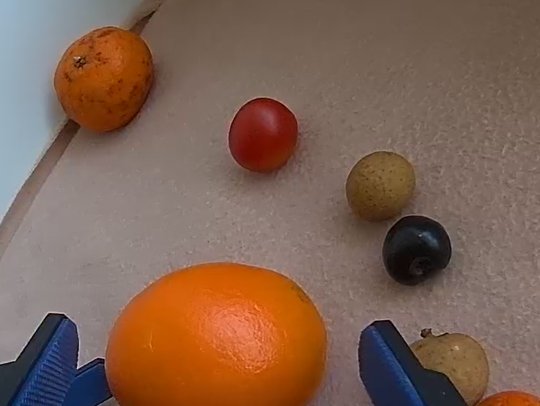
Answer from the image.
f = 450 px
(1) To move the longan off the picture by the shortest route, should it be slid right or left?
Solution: right
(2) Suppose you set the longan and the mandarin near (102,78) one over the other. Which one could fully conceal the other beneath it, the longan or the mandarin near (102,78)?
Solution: the mandarin
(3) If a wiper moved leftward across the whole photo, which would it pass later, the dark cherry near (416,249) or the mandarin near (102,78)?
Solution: the mandarin
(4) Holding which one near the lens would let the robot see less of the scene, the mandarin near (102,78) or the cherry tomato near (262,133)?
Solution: the mandarin
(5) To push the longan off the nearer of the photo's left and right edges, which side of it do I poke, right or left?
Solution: left
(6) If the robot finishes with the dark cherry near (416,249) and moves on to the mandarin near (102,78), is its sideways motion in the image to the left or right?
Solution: left
